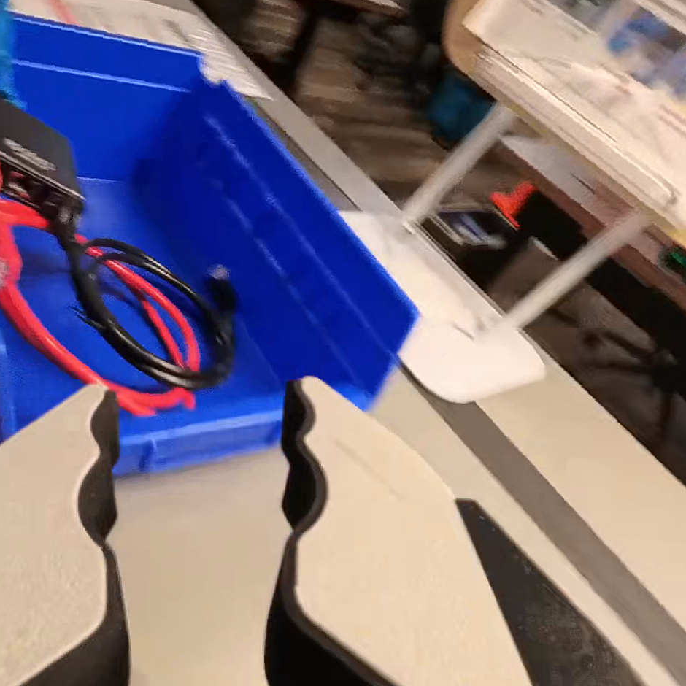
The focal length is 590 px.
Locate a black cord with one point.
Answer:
(152,328)

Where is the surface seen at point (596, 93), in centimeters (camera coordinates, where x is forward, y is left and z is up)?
(50.5, -16.8, 17.1)

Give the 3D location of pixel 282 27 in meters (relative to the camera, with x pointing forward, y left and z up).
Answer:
(4.252, 0.475, 2.044)

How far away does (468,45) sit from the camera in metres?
0.568

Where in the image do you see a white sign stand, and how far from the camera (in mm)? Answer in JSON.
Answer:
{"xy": [471, 350], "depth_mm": 535}

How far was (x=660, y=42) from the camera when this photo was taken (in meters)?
0.486

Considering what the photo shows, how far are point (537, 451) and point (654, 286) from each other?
1.355m

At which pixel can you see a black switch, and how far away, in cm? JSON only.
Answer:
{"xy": [17, 153], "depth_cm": 28.6}

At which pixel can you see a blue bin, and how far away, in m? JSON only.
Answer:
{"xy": [273, 214], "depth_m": 0.397}

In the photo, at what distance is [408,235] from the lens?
63.2cm

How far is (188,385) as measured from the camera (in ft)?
1.018

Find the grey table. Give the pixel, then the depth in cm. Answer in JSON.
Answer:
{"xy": [194, 605], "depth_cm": 25.0}

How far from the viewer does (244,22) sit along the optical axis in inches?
103.24

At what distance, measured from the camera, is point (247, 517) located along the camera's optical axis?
0.987 ft

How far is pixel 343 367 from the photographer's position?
0.352 m

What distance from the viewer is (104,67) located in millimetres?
413

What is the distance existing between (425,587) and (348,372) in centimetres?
27.3

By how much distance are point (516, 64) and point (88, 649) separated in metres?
0.559
